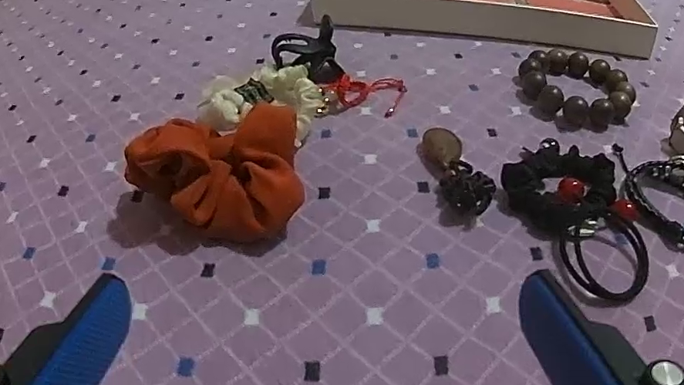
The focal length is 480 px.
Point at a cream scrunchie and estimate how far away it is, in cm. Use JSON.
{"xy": [288, 86], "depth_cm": 30.4}
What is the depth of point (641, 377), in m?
0.06
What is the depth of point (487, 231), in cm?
22.6
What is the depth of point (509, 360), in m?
0.17
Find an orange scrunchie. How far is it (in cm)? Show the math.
Pixel: (237, 187)
Edge pixels: (207, 127), (227, 240)
Apparent size = √((227 - 207)² + (240 - 127)²) = 115 px
Physical size ≈ 5.7 cm
Distance from the camera = focal length · physical size / apparent size = 480 · 5.7 / 115 = 23.8 cm
